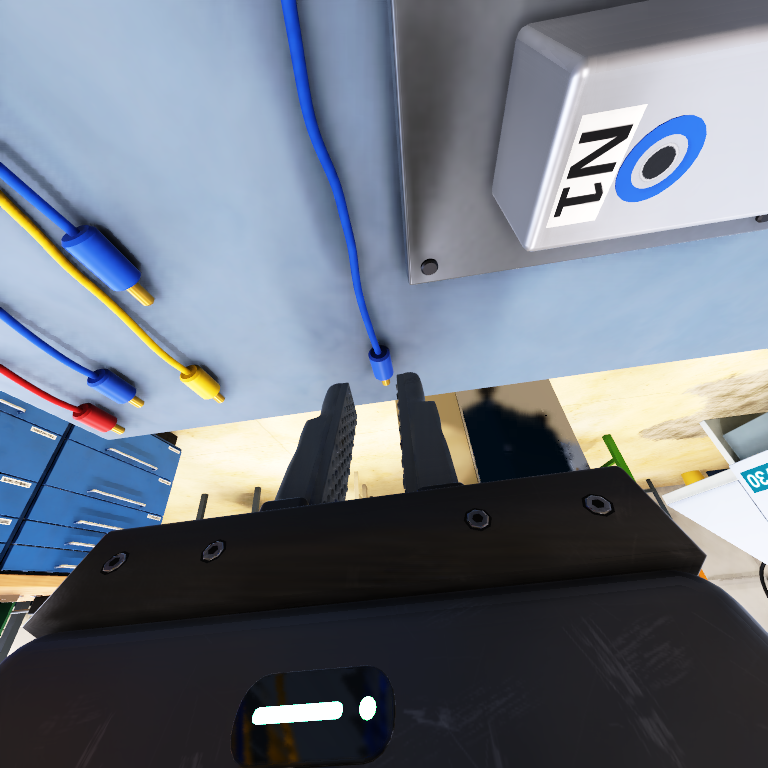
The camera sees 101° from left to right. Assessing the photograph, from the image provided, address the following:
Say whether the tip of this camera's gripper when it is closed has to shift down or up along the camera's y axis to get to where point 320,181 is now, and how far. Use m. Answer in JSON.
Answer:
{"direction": "up", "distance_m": 0.085}

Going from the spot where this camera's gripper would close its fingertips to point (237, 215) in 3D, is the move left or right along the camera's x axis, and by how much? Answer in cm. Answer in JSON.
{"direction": "left", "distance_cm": 5.7}

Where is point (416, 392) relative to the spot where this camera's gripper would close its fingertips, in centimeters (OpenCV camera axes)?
(1.7, -0.2, -2.5)

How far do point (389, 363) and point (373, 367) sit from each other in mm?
11

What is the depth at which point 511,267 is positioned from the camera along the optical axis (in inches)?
5.89

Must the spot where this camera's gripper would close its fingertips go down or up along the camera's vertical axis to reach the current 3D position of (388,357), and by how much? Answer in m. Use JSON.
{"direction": "up", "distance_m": 0.023}

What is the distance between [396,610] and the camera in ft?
0.147

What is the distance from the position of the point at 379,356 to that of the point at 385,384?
1.35 inches

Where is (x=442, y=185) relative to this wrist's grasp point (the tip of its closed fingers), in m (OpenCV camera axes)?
(0.026, -0.080, -0.036)

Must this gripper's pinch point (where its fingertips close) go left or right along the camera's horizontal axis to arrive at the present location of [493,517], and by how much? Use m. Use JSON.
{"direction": "right", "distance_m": 0.023}

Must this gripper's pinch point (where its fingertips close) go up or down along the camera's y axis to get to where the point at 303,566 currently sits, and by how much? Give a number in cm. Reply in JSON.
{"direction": "down", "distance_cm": 2.6}

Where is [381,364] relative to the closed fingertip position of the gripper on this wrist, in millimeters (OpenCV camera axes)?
(2, -18, 48)

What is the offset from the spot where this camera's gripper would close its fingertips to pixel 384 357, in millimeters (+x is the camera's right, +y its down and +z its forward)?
(4, -23, 46)

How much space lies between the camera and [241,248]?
142 millimetres

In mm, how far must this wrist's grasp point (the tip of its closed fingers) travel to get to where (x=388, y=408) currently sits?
1938

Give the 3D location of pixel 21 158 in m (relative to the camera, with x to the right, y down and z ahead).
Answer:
(-0.126, -0.078, 0.108)

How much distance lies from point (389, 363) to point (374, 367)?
0.010 meters

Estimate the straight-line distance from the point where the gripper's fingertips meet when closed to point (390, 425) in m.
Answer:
2.169

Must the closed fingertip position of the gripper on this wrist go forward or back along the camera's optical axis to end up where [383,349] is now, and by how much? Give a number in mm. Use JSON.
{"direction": "forward", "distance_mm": 49}

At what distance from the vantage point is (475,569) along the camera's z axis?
0.158ft
